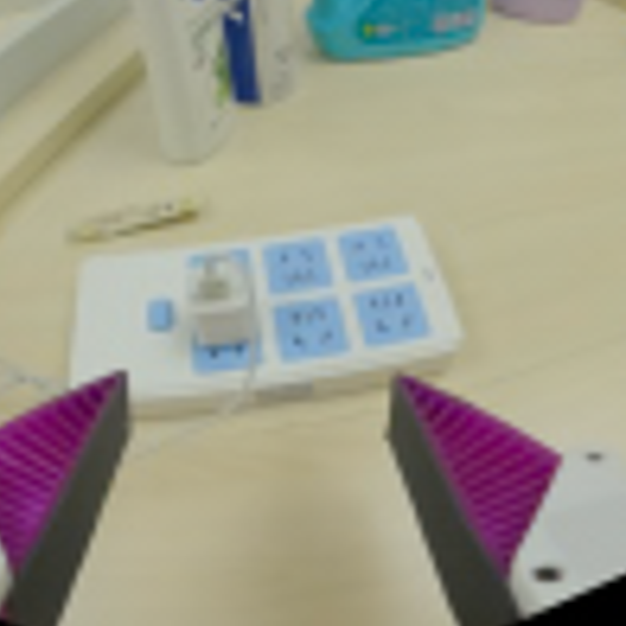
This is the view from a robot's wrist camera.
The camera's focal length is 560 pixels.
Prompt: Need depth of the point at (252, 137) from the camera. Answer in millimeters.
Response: about 425 mm

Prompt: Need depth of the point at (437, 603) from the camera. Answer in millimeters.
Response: about 232 mm

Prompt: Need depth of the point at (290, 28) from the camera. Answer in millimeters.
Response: about 408 mm

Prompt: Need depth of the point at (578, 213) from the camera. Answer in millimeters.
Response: about 368 mm

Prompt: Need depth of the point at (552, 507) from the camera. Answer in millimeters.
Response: about 95 mm

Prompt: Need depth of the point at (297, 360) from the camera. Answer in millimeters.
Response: about 279 mm

